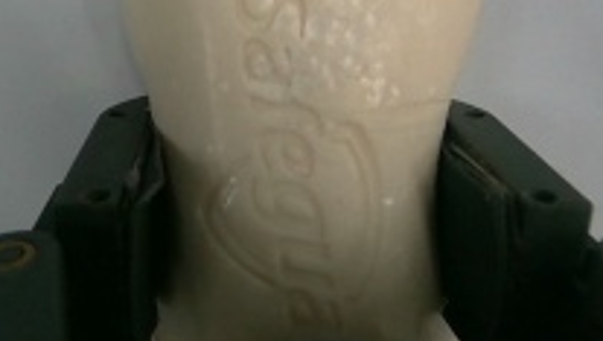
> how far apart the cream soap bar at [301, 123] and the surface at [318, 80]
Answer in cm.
0.5
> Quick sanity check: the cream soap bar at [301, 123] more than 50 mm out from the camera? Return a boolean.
true
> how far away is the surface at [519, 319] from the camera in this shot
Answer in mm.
73
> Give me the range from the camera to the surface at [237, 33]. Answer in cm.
6.7
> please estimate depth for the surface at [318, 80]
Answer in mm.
68
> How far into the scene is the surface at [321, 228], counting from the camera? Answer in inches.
2.8
